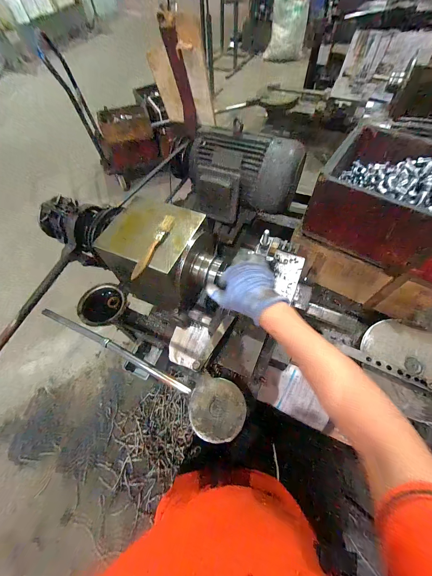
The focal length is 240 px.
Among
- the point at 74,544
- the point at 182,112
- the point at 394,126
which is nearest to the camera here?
the point at 394,126

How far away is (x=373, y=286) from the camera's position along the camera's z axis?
0.596 meters

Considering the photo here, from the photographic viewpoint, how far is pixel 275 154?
0.586 m

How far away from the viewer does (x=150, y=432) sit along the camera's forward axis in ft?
3.775

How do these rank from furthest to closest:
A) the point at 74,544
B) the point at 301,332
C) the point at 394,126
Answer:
the point at 74,544
the point at 394,126
the point at 301,332

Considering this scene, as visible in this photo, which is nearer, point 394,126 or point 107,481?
point 394,126

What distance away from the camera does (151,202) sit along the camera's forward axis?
2.391 ft

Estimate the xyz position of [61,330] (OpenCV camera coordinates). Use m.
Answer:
(-0.412, 0.114, 0.627)

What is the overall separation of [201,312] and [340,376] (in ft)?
1.085

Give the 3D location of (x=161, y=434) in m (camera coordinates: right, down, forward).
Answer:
(-0.262, 0.703, 1.133)

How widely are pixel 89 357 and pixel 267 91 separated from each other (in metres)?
1.656

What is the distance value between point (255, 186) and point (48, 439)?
1.471 m

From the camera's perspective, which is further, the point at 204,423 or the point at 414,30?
the point at 414,30

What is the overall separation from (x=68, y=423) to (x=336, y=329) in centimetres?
139.6

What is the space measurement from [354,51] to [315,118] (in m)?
1.657

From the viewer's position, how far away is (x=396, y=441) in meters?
0.234

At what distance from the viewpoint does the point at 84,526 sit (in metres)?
1.021

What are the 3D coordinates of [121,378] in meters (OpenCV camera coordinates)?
(-0.516, 0.493, 1.281)

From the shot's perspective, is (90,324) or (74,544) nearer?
(90,324)

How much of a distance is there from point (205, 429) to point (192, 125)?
95.4 centimetres

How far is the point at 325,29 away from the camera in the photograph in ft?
6.161

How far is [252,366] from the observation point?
450 mm

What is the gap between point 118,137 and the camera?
194.7cm
